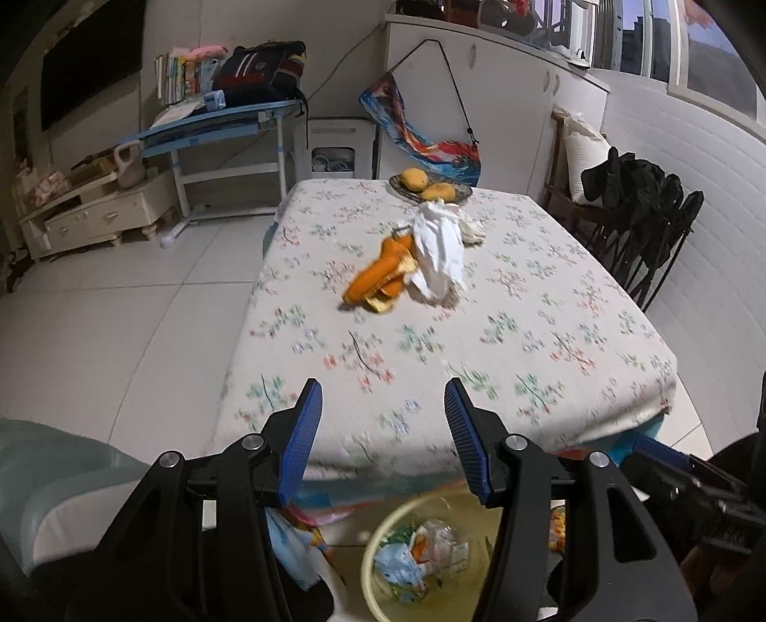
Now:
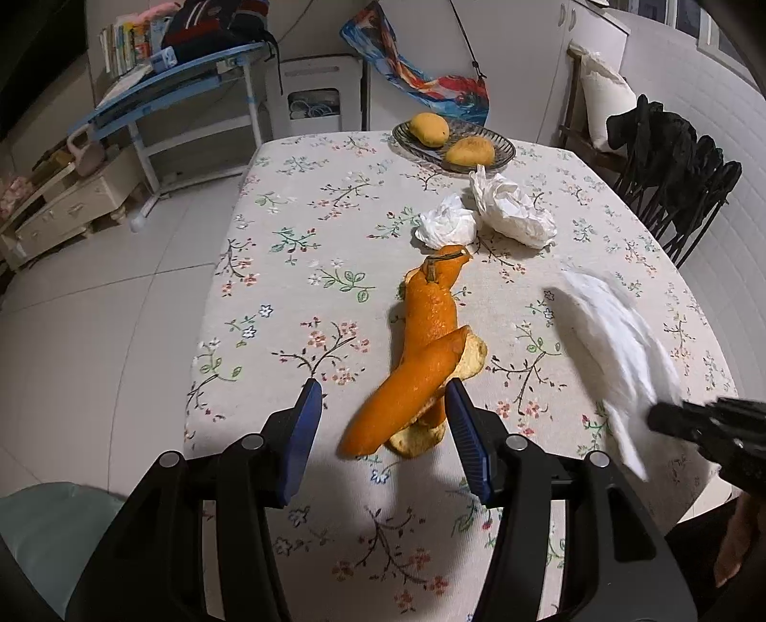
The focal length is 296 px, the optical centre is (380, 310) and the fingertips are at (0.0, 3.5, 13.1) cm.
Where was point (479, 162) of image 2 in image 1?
[440, 197]
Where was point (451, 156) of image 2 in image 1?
[424, 196]
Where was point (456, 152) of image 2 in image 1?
[428, 193]
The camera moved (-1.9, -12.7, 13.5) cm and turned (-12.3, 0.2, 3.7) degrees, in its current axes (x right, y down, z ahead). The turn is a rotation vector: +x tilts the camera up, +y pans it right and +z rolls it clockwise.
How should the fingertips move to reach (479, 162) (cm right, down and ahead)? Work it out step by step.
Match in image 1: (440, 197)
Lens distortion: too large to triangulate
Depth ≈ 27.2 cm
Right of the camera ≈ 10.4 cm
Down from the camera ≈ -15.6 cm
From the fingertips = (right, down, depth) - fingertips = (10.4, -15.6, 27.2) - (0.0, 3.5, 13.1) = (10.4, -19.1, 14.1) cm
Would the fingertips close on that exact spot? no
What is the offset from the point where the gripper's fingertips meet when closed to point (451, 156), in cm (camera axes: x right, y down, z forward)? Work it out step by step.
Match in image 1: (424, 196)
Lens distortion: too large to triangulate
Depth ≈ 27.6 cm
Right of the camera ≈ 7.5 cm
Down from the camera ≈ -16.3 cm
From the fingertips = (right, down, depth) - fingertips = (7.5, -16.3, 27.6) - (0.0, 3.5, 13.1) = (7.5, -19.8, 14.5) cm
Would the fingertips close on that exact spot? no
